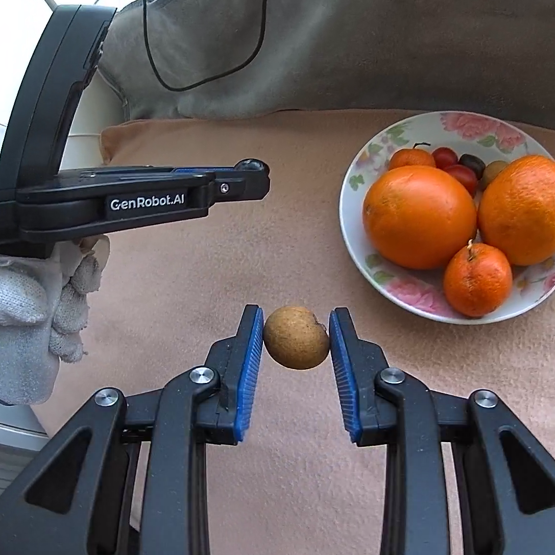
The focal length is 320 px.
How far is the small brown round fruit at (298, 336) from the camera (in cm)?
11.5
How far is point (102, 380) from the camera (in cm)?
24.3
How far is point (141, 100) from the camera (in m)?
0.410
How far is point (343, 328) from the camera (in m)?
0.104
